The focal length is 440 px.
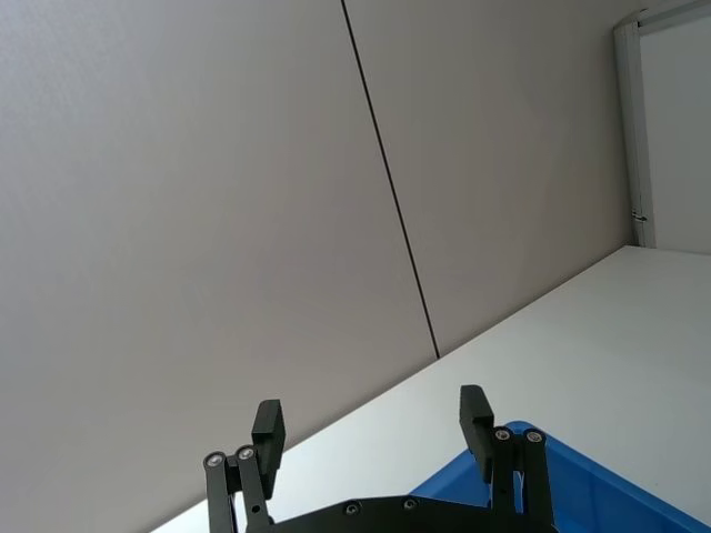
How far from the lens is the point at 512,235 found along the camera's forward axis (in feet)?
2.120

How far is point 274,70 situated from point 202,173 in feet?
0.437

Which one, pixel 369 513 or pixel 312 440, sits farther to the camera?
pixel 312 440

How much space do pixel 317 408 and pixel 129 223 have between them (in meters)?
0.299

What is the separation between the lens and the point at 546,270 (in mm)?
690

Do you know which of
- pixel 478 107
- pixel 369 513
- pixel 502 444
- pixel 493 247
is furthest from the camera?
pixel 493 247

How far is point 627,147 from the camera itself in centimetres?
70.9

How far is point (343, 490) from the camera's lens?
0.424 m

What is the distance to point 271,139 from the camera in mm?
466

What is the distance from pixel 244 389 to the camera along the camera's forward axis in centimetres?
48.9

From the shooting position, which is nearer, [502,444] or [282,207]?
[502,444]

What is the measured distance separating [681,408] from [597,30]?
54.5 cm

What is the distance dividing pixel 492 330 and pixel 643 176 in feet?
1.198

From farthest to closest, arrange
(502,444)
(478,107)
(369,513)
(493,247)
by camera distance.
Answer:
1. (493,247)
2. (478,107)
3. (502,444)
4. (369,513)

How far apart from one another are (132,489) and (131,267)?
0.757 ft

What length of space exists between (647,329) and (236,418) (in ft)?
1.652

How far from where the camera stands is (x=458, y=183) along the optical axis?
1.925ft

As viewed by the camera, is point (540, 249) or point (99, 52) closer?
point (99, 52)

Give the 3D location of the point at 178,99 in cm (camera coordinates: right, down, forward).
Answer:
(-17.3, -15.5, 41.9)

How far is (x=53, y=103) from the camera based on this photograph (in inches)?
14.76

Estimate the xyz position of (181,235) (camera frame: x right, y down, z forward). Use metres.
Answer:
(-0.176, -0.024, 0.438)

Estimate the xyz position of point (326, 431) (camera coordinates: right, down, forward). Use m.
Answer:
(-0.037, 0.201, 0.512)

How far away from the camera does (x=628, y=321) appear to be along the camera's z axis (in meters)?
0.559
